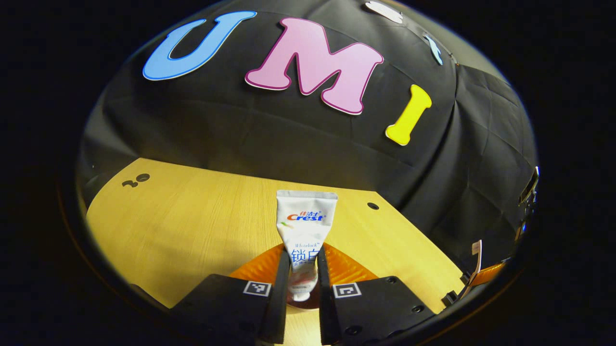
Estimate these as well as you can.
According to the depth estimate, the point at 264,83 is 324 millimetres from the camera.
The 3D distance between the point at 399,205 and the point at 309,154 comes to 650 millimetres.
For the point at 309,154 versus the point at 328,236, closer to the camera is the point at 328,236.
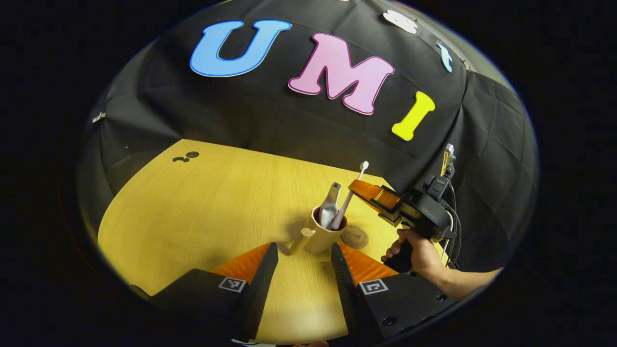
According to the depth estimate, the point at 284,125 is 559 millimetres from the camera.
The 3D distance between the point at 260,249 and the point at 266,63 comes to 578 millimetres.
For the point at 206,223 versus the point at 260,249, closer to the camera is the point at 260,249.
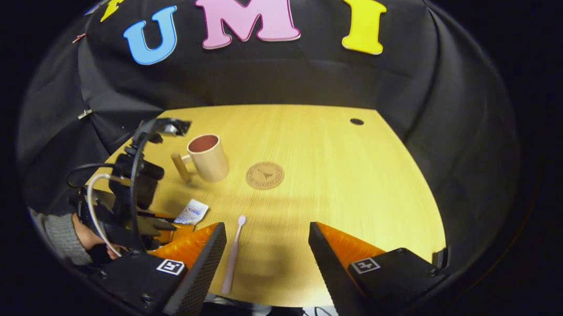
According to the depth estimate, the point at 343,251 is 92 millimetres from the camera.
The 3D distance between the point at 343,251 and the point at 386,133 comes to 541 millimetres.
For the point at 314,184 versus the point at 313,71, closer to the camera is the point at 314,184.
